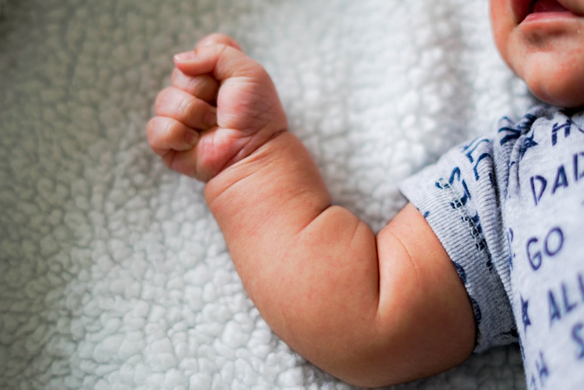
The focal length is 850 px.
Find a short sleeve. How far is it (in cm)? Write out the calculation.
Position in the image: (470, 231)
Edges: (449, 152), (500, 343)
Apparent span = sqrt((500 - 449)^2 + (343 - 152)^2) = 198 px
Physical span ≈ 7.8 cm
Distance = focal length * physical span / apparent span = 850 * 7.8 / 198 = 33.5 cm
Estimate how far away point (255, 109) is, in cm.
36.3
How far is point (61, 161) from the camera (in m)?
0.385
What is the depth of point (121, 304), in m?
0.366
